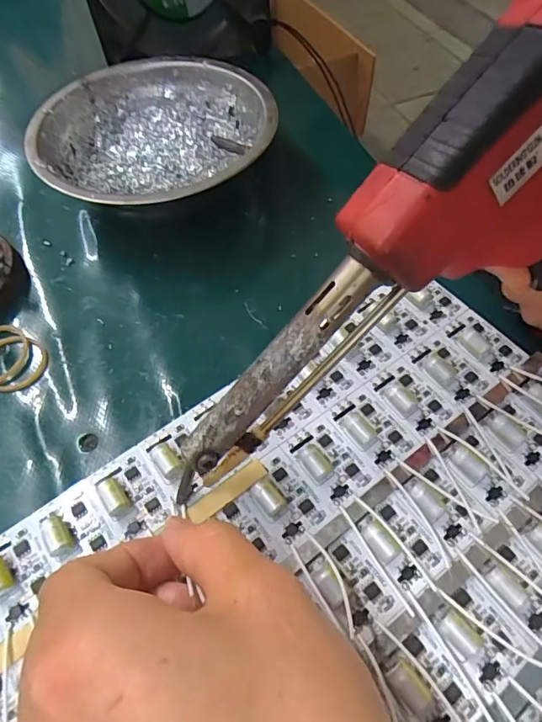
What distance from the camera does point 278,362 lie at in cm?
14.5

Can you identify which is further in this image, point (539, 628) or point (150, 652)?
point (539, 628)

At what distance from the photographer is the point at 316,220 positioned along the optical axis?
0.259m

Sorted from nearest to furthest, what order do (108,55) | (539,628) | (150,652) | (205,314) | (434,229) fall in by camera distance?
(150,652), (434,229), (539,628), (205,314), (108,55)

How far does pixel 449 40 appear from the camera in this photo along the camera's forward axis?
2.173 metres

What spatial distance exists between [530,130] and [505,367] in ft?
0.365

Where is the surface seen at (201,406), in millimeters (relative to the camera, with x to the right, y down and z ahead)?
(-29, 19, 199)

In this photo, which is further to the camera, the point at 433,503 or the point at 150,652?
the point at 433,503

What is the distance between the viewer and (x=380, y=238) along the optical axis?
12.6cm

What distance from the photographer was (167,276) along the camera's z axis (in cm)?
24.3

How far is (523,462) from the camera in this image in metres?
0.181

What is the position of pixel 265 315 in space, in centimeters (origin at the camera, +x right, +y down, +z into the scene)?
(-0.3, -2.2, 22.6)

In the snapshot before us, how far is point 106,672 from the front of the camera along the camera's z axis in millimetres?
87

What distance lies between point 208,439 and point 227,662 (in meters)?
0.071

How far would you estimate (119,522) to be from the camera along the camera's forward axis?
17.4 centimetres

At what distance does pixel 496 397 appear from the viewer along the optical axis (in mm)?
196

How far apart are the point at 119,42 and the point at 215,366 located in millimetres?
286

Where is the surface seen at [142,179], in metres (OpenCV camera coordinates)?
(-0.073, -0.104, 0.269)

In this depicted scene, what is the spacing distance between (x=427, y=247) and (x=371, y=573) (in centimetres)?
11.0

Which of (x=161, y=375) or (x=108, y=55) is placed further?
(x=108, y=55)

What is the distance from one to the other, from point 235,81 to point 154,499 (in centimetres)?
24.0

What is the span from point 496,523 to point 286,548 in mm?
76

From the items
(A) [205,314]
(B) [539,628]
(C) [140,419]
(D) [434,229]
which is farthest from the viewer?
(A) [205,314]
